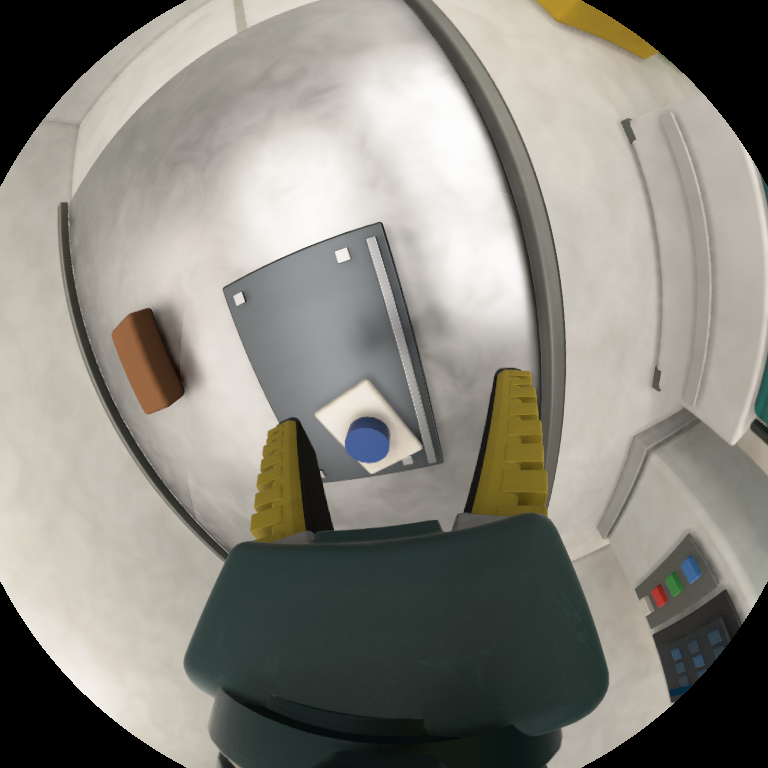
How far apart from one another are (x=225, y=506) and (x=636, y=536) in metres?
2.61

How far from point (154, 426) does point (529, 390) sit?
505mm

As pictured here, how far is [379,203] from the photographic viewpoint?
0.618 feet

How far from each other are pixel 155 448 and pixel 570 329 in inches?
60.66

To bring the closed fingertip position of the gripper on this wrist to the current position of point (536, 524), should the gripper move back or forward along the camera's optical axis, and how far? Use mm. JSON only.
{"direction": "back", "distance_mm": 101}

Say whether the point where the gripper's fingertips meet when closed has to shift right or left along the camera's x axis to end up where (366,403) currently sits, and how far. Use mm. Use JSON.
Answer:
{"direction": "left", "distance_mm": 24}

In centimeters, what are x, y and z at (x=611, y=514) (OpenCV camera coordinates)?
(204.9, 117.5, 149.0)

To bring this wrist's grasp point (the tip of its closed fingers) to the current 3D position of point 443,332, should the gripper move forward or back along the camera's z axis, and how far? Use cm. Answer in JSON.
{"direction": "forward", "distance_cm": 9.5}

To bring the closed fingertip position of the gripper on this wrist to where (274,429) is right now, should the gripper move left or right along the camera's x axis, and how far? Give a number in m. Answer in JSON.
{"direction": "left", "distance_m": 0.067}

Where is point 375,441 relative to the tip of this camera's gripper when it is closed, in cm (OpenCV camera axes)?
(-1.5, 3.7, 10.4)

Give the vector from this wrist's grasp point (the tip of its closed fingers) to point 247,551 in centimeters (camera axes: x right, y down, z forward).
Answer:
(-4.1, 2.3, -9.1)

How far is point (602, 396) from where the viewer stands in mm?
1151

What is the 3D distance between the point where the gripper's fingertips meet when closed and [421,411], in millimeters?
115

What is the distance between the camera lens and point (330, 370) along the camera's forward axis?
0.25 metres

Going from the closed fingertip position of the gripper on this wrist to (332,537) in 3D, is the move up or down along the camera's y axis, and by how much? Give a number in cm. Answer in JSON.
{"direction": "down", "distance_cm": 1.9}

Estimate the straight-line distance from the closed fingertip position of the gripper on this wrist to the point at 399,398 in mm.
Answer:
115

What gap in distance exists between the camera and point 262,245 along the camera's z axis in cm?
20.6

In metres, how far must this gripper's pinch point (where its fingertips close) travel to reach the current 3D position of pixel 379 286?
0.12

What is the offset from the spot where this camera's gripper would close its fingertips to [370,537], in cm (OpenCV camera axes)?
(-1.0, 1.7, -8.7)

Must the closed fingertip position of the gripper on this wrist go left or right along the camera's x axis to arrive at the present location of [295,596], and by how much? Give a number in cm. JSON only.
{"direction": "left", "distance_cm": 2.4}
